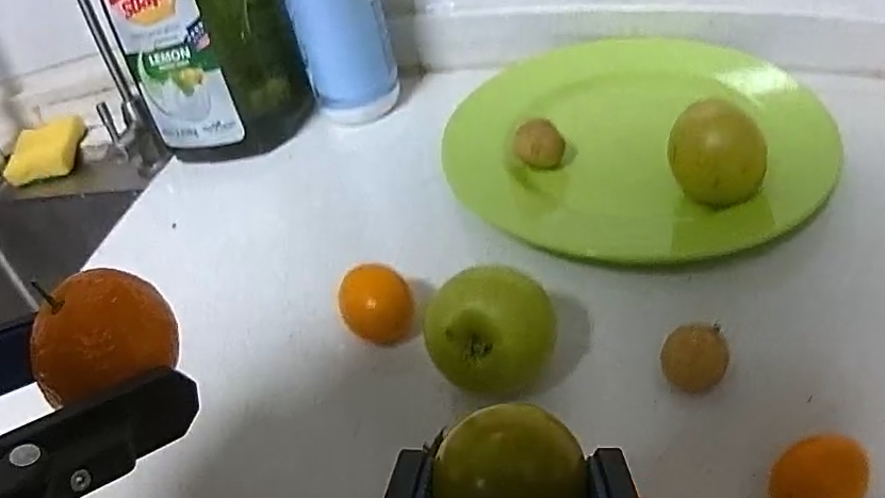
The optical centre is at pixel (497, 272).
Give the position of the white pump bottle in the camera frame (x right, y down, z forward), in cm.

[-10.8, -16.5, 37.9]

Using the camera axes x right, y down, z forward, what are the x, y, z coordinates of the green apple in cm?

[-0.7, 1.3, 23.5]

